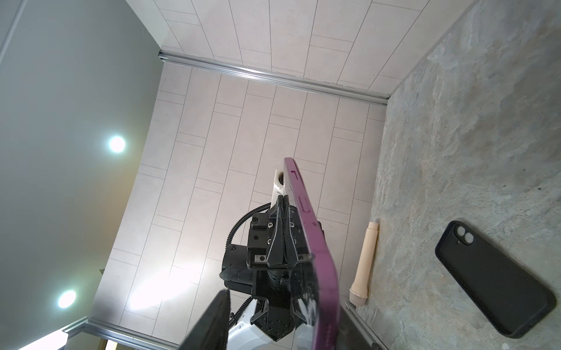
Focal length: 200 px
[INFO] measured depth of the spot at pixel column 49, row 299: 23.4 inches
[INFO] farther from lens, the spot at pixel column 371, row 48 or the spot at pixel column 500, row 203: the spot at pixel column 371, row 48
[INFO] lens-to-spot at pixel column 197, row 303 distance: 28.8 inches
